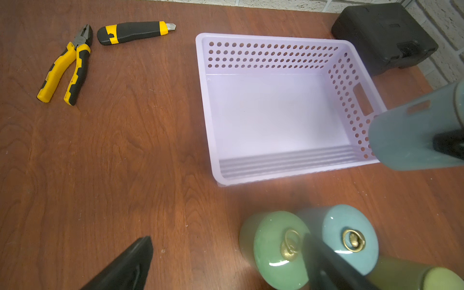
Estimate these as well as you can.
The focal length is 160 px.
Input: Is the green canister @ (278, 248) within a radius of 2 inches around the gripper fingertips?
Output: Nope.
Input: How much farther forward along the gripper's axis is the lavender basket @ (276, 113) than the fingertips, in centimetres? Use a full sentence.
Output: In the gripper's forward direction, the gap from the tips to the lavender basket @ (276, 113) measures 29.0 centimetres.
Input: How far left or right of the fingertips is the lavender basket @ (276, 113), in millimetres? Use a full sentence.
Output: Centering the tool tip on the lavender basket @ (276, 113) calls for a sideways translation of 106 millimetres to the right.
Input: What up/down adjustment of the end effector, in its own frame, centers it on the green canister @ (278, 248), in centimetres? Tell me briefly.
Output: Go 9.0 centimetres down.
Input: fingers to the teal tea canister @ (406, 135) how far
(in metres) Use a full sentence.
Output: The teal tea canister @ (406, 135) lies roughly 0.209 metres from the fingertips.
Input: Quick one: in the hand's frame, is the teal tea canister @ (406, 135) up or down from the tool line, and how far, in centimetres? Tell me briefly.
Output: Go 2.3 centimetres up.
